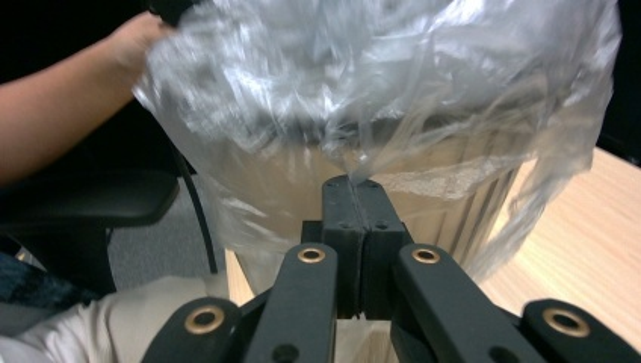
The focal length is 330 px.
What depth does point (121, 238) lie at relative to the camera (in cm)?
132.5

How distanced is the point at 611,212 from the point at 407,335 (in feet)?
1.599

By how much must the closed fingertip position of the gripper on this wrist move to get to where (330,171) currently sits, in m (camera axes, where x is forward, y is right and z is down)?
(0.027, -0.004, -0.011)

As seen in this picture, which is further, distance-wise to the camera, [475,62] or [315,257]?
[475,62]

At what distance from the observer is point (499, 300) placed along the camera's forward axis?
32.5cm

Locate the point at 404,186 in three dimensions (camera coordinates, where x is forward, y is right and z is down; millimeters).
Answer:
(141, 36, 2)

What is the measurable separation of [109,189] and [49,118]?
9.6cm

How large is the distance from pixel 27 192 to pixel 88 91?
0.515 feet

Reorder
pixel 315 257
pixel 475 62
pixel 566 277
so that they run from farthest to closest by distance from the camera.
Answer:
pixel 566 277
pixel 475 62
pixel 315 257

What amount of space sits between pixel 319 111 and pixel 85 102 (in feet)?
1.142

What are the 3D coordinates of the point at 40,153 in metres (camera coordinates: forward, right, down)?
(0.355, -0.305, -0.030)

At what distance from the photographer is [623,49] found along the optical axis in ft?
4.330

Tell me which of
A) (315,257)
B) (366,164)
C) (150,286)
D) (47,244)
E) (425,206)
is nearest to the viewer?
(315,257)

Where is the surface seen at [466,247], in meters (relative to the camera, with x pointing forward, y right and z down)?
(0.183, 0.082, 0.037)

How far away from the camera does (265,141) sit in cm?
13.2

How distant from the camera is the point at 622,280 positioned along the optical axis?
0.335m

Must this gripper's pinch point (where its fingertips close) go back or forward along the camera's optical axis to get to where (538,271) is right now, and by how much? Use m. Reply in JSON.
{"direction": "forward", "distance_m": 0.235}

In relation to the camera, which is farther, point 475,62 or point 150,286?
point 150,286

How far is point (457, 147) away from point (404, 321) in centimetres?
7.8

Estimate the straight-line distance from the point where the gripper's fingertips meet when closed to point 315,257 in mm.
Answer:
41

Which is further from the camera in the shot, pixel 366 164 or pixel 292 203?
pixel 292 203

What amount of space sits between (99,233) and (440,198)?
0.450m

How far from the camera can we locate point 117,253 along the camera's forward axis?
1.258m

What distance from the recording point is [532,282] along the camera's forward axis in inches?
13.32

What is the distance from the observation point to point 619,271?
342mm

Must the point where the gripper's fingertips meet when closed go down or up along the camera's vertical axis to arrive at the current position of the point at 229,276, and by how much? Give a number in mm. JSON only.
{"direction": "down", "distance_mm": 100}

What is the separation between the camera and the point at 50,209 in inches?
14.39
